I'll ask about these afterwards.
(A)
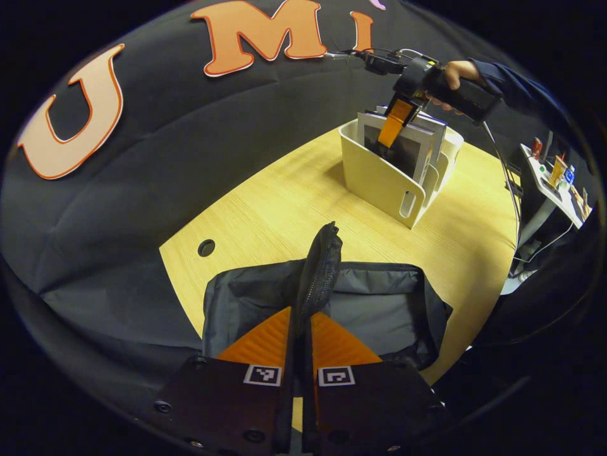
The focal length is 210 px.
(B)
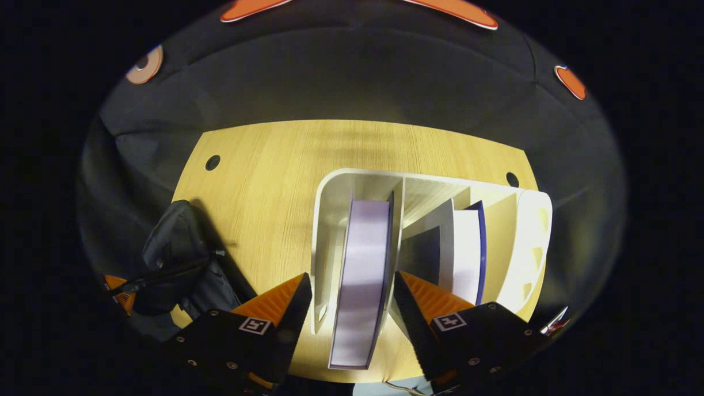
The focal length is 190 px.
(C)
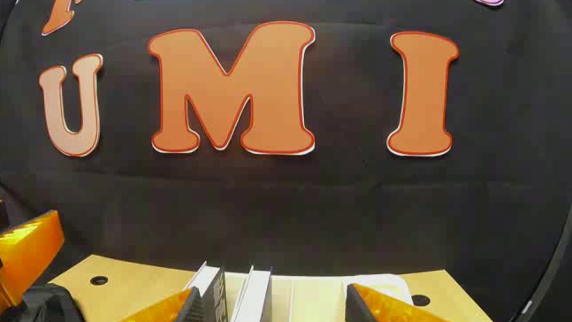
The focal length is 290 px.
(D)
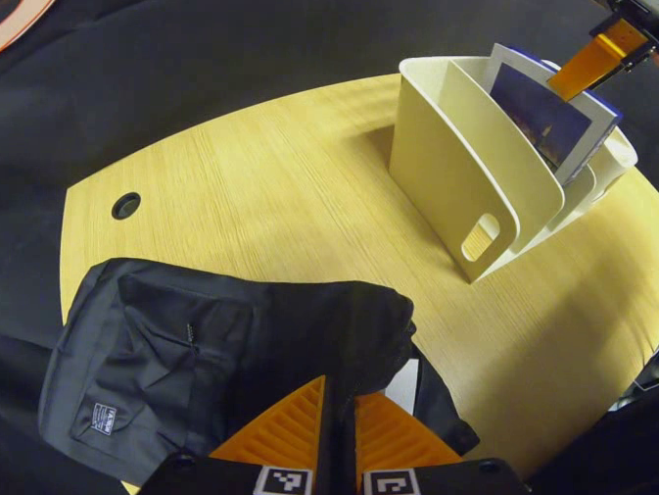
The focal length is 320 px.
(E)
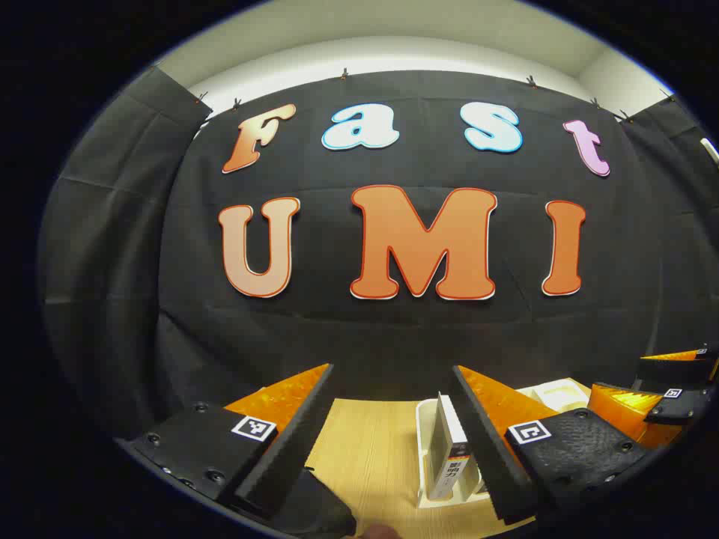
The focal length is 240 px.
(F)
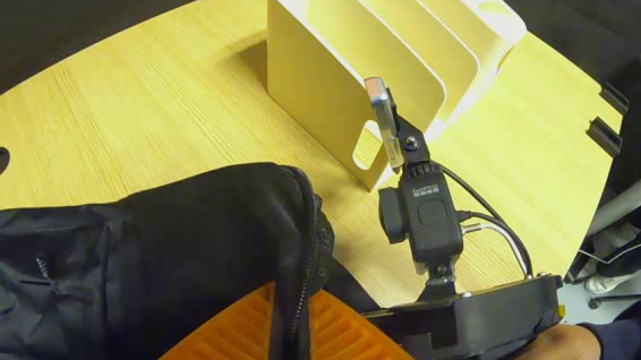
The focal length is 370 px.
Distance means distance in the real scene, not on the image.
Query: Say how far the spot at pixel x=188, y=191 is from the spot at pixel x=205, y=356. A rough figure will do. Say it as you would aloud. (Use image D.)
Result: two hundred ninety-seven millimetres
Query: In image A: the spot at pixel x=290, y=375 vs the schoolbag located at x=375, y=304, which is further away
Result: the schoolbag located at x=375, y=304
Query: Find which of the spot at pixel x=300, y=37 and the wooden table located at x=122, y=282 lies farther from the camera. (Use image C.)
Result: the wooden table located at x=122, y=282
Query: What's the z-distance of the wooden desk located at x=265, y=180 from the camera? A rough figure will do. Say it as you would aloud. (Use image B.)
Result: three hundred eighty-four millimetres
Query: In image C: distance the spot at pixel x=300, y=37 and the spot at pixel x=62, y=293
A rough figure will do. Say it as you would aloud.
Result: eight hundred thirty-one millimetres
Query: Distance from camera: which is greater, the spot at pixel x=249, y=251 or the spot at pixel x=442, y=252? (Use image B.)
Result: the spot at pixel x=249, y=251
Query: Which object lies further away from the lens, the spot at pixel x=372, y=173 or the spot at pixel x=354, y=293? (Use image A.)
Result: the spot at pixel x=372, y=173
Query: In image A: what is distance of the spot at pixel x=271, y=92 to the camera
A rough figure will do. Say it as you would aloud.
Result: four hundred thirty-three millimetres
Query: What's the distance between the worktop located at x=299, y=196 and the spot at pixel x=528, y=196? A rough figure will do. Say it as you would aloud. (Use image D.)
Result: three hundred one millimetres
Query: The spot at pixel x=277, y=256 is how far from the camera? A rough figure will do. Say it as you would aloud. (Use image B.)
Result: three hundred twenty-four millimetres
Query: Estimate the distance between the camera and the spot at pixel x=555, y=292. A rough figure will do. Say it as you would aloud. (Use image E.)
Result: five hundred two millimetres
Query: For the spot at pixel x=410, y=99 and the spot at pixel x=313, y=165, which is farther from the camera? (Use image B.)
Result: the spot at pixel x=313, y=165
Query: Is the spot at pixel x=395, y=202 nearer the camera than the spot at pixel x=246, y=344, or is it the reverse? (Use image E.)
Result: the spot at pixel x=395, y=202
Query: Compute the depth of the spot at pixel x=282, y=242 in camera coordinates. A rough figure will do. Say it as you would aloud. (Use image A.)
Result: four hundred seventy-nine millimetres
